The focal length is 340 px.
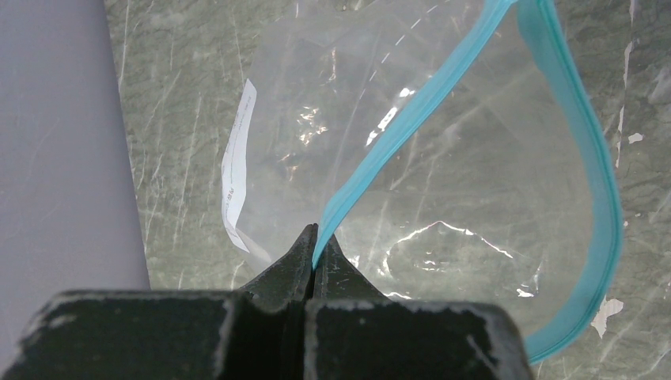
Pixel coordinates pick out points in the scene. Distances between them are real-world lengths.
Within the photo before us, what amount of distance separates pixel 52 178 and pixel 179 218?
5.52 inches

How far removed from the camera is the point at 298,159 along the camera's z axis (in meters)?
0.335

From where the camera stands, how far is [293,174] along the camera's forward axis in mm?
340

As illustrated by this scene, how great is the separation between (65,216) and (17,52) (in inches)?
7.02

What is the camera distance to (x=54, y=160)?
381 mm

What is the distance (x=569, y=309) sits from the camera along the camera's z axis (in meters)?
0.267

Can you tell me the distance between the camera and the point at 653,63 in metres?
0.221

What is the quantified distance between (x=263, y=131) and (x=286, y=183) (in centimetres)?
5.7

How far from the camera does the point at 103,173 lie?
0.425 meters

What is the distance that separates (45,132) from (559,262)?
20.48 inches

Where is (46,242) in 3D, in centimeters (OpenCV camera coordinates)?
(-32.3, 5.7, 37.9)

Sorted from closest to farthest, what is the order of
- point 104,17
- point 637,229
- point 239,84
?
1. point 637,229
2. point 239,84
3. point 104,17

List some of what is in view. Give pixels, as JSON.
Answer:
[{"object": "clear zip-top bag", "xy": [443, 197]}]

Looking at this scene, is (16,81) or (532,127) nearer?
(532,127)

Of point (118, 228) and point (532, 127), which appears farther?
point (118, 228)

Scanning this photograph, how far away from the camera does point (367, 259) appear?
329 mm

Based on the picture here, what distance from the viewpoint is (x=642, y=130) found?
0.229 m

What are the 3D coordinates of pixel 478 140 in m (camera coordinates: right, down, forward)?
(0.114, -0.041, 0.271)
